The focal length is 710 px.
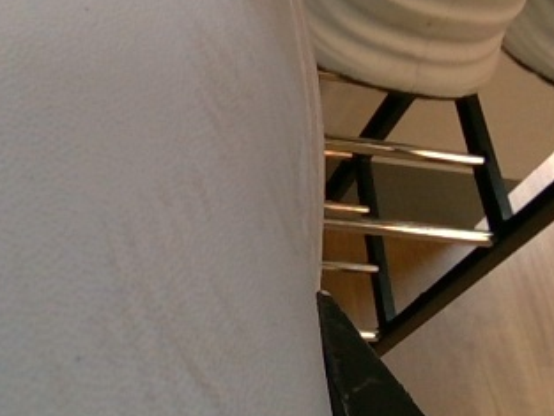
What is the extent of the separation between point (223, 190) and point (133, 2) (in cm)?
2.1

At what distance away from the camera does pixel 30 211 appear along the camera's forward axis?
0.059 meters

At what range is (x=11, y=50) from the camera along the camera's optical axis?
0.200 feet

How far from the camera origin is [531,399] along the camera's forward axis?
2.407ft

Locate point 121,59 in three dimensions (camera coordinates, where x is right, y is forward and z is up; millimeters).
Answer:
(-15, 65, 14)

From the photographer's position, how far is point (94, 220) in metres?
0.061

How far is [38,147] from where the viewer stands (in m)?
0.060

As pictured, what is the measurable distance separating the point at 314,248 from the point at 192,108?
2.6cm

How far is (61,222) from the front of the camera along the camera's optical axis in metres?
0.060

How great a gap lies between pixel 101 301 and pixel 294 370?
2.5 centimetres

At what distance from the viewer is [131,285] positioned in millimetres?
62

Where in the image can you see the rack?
(521, 218)

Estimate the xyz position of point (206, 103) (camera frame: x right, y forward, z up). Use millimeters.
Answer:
(-7, 70, 10)

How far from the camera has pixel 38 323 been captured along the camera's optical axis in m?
0.058
